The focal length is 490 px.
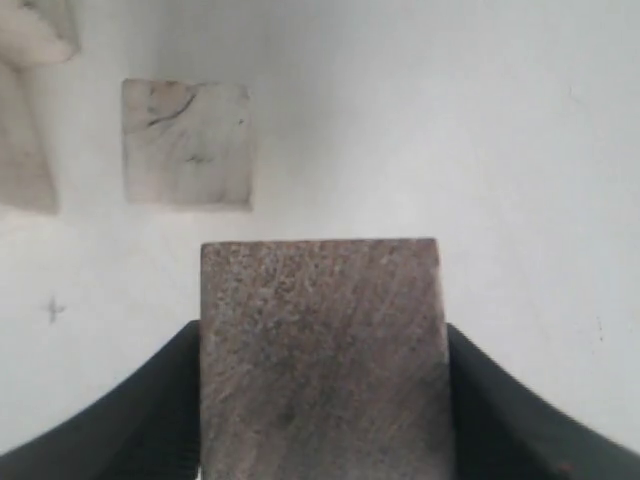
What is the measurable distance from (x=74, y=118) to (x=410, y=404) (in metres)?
0.163

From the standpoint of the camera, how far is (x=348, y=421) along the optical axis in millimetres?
76

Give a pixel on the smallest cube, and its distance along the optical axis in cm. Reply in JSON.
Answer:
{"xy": [187, 141], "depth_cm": 15.3}

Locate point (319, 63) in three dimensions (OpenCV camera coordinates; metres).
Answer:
(0.000, -0.063, 0.198)

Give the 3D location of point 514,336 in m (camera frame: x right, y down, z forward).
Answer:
(0.079, 0.047, 0.201)

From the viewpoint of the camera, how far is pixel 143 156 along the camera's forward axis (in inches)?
5.95

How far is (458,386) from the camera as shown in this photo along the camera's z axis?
9.0cm

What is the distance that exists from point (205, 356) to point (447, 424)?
0.046 meters

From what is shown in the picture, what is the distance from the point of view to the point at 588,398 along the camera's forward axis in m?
0.203

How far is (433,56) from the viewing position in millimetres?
203

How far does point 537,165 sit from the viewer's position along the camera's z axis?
0.205m

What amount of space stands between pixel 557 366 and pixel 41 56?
0.234 m

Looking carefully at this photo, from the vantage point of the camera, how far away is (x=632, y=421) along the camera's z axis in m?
0.205

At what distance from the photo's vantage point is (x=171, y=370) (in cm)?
8.8

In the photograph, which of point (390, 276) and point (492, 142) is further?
point (492, 142)

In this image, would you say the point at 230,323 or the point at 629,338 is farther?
the point at 629,338

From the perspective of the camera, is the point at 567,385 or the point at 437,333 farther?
the point at 567,385

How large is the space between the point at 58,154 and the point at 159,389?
13.7 cm

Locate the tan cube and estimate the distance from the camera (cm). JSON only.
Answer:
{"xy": [320, 351], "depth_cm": 9.1}
